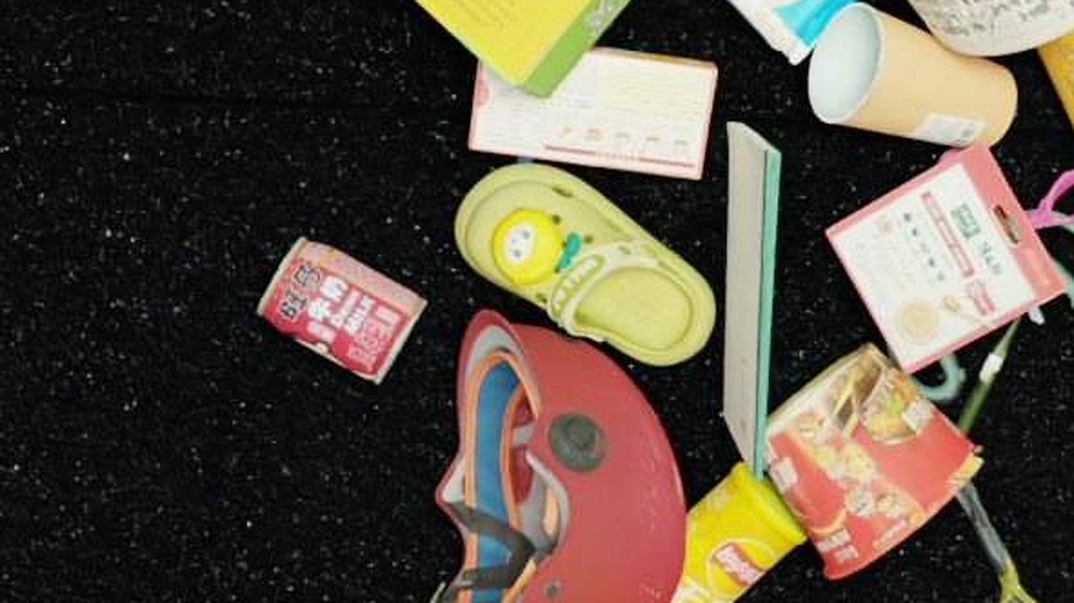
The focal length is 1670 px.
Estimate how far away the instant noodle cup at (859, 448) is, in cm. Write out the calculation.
Opposite edges: (823, 574), (978, 449)
Physical size ≈ 13.4 cm
Size in pixels = √((978 − 823)² + (574 − 449)²) = 199 px
Depth = focal length × physical size / size in pixels = 1670 × 13.4 / 199 = 112.5 cm
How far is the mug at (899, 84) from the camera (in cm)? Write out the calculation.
Opposite edges: (814, 45), (1006, 132)
Physical size ≈ 13.7 cm
Size in pixels = √((1006 − 814)² + (132 − 45)²) = 211 px
Depth = focal length × physical size / size in pixels = 1670 × 13.7 / 211 = 108.4 cm
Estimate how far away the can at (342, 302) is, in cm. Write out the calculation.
Opposite edges: (276, 272), (403, 344)
Physical size ≈ 9.9 cm
Size in pixels = √((403 − 276)² + (344 − 272)²) = 146 px
Depth = focal length × physical size / size in pixels = 1670 × 9.9 / 146 = 113.2 cm
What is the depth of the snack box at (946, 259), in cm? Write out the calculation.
Opposite edges: (864, 303), (1028, 213)
Physical size ≈ 12.5 cm
Size in pixels = √((1028 − 864)² + (303 − 213)²) = 187 px
Depth = focal length × physical size / size in pixels = 1670 × 12.5 / 187 = 111.6 cm
